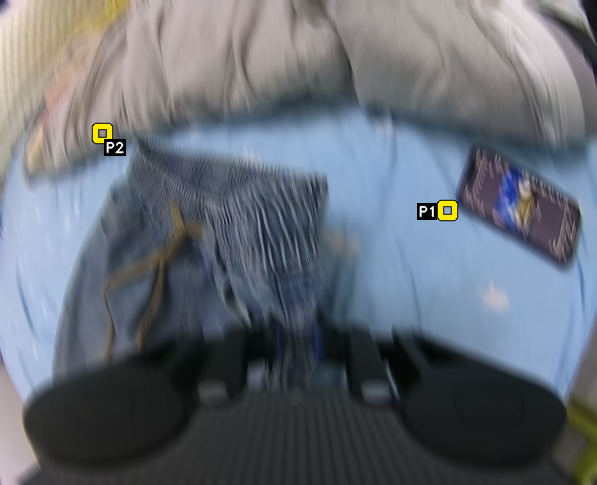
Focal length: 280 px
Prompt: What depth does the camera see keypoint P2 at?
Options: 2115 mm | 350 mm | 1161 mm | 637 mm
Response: 350 mm

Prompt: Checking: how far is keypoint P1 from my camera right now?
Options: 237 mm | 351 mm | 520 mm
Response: 237 mm

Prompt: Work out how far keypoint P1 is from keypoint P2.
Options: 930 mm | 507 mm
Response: 507 mm

